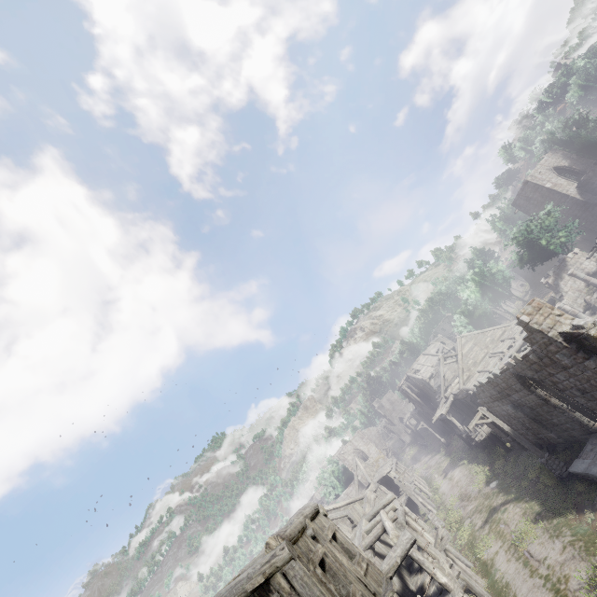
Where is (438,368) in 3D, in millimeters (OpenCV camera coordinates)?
(18754, 9408, 39875)

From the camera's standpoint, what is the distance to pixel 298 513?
29.2 feet

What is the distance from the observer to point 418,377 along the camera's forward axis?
156 feet

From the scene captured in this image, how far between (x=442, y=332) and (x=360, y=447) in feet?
110

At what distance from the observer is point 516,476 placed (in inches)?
800

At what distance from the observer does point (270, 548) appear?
682cm

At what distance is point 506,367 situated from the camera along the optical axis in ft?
52.4

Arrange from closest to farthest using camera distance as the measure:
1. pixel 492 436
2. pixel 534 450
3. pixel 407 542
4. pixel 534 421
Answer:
pixel 407 542 → pixel 534 450 → pixel 534 421 → pixel 492 436

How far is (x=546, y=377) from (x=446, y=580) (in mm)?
9903

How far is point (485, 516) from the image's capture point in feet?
64.8

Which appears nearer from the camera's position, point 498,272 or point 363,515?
point 363,515

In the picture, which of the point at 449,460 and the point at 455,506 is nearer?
the point at 455,506

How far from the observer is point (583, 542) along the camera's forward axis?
11695 millimetres

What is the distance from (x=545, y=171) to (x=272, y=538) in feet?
143

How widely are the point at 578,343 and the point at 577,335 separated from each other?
0.52 m

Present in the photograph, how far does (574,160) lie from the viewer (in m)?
33.4

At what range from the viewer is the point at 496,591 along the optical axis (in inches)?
551

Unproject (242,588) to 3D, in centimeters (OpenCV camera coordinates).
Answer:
(-120, 625, 644)

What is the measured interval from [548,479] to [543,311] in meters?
11.2

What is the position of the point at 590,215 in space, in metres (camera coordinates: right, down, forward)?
(30.84, -8.81, 31.48)

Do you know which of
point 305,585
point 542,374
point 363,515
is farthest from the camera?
point 363,515

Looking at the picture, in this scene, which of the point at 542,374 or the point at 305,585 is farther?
the point at 542,374

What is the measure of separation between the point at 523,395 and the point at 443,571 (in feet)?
32.5
